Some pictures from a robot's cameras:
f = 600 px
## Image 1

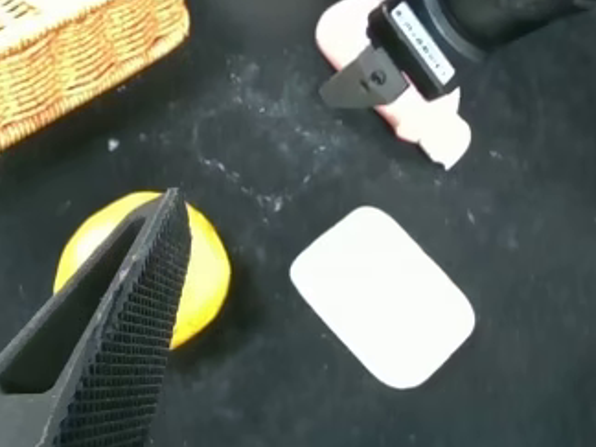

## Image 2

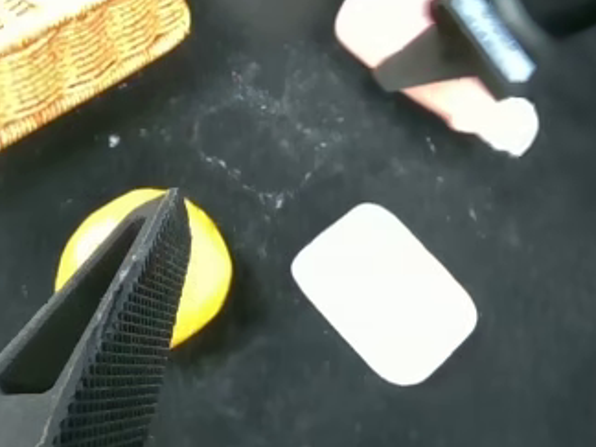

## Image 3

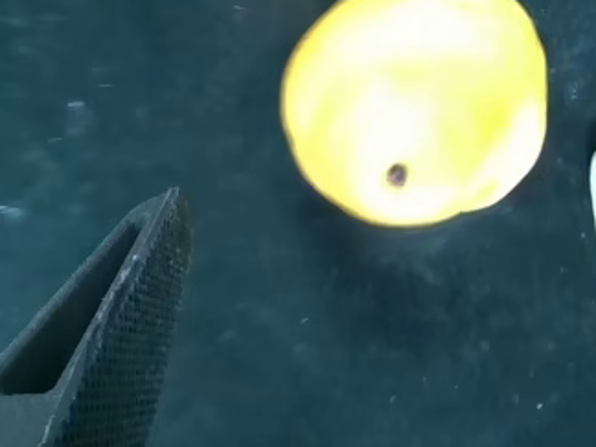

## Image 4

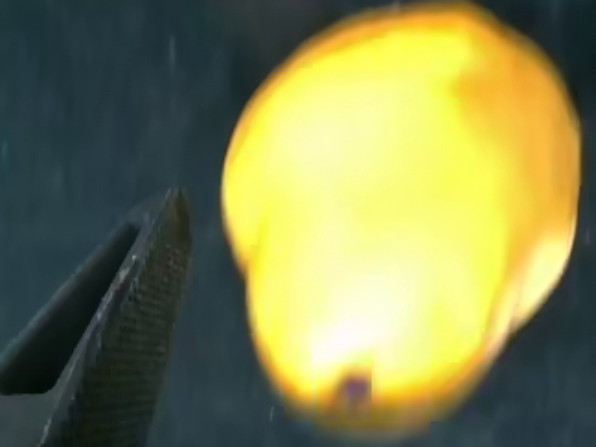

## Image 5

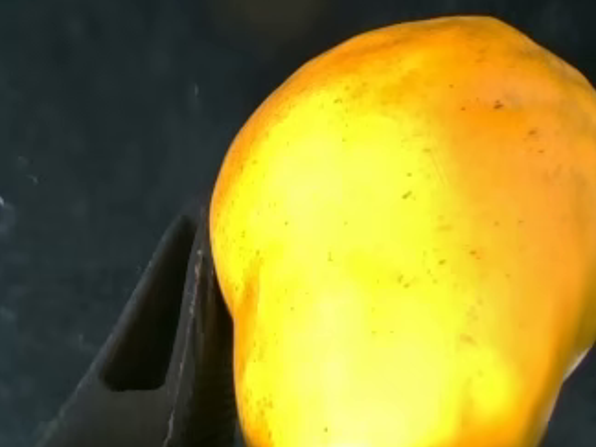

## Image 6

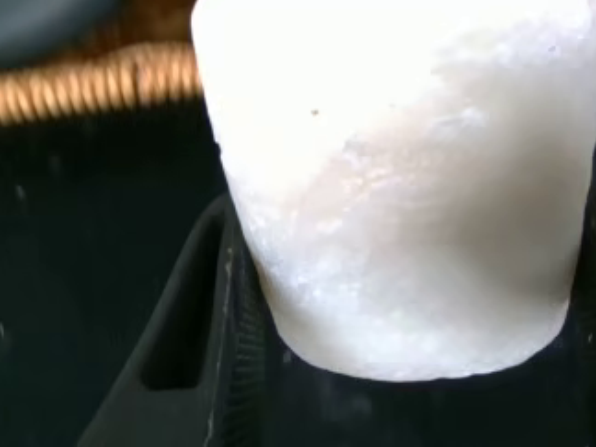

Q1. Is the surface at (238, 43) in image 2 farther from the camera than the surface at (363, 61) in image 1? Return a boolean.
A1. True

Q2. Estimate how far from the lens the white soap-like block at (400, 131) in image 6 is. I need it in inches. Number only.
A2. 3

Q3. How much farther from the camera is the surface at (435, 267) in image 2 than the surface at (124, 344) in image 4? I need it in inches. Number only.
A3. 9

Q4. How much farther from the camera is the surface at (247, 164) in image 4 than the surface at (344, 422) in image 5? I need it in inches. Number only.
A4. 2

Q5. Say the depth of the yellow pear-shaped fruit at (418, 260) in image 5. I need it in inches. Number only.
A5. 3

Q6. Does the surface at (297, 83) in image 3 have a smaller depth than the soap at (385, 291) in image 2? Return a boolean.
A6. True

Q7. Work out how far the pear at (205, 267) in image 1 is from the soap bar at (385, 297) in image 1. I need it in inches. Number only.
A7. 4

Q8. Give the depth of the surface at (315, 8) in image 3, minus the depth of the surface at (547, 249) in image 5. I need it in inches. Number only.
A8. 4

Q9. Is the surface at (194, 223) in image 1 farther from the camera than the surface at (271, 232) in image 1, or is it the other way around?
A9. surface at (271, 232) in image 1

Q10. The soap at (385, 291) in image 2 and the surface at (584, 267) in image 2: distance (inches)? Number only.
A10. 5

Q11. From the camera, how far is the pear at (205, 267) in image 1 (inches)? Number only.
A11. 10

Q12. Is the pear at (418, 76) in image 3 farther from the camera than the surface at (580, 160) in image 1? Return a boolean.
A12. False

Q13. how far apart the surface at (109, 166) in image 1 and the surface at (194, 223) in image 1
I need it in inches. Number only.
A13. 3

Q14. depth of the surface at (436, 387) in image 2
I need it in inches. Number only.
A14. 12

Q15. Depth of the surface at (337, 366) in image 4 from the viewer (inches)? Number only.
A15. 3

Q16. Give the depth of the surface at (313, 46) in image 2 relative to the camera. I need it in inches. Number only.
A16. 15

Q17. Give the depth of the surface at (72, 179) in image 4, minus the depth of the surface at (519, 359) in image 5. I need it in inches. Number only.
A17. 3

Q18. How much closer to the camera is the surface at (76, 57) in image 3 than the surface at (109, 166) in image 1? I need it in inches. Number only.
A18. 5

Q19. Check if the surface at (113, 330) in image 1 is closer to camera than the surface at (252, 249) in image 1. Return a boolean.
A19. True

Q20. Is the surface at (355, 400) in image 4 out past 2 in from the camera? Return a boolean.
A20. True

